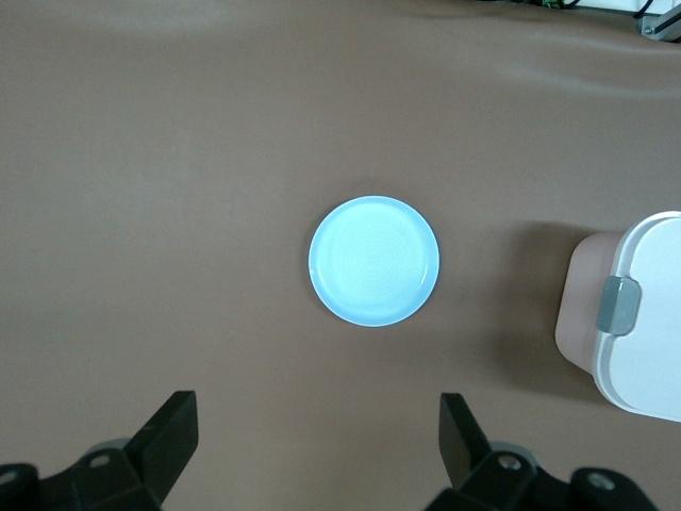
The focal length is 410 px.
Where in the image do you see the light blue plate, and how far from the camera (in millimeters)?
(372, 262), 599 millimeters

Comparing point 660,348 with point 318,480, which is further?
point 318,480

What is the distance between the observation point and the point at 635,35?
1.975 feet

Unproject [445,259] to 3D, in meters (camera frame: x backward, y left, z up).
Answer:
(-0.609, -0.149, 0.001)

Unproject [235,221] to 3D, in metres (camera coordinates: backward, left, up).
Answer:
(-0.595, 0.156, 0.055)

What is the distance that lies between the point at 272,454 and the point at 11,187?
0.54m

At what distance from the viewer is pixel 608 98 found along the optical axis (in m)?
0.60

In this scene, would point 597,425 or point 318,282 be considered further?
point 597,425

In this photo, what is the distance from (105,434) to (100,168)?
389 mm

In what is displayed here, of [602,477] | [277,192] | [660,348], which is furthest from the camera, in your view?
[277,192]

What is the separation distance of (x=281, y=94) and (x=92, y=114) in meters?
0.27

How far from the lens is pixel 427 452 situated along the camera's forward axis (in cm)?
62.2

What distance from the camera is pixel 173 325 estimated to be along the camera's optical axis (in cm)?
59.9

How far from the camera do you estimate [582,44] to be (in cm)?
60.0

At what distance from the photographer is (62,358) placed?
1.953 feet

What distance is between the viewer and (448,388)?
24.34 inches

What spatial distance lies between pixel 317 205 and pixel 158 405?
1.231ft

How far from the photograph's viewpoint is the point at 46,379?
23.45 inches
